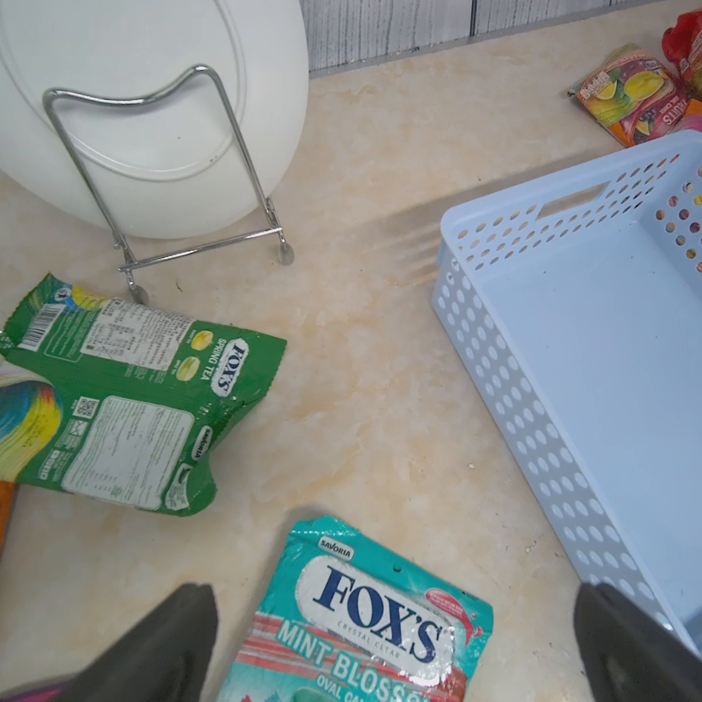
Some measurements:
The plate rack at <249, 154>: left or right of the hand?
left
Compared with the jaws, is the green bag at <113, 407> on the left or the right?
left
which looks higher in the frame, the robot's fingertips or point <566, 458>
point <566, 458>
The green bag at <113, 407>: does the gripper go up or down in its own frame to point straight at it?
down
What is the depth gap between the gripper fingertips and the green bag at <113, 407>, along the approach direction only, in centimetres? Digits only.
15
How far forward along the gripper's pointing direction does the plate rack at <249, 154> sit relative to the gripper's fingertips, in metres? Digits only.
0.22
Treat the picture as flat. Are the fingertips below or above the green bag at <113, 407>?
below
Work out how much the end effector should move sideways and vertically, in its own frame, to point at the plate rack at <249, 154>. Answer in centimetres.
left by 8, up by 9
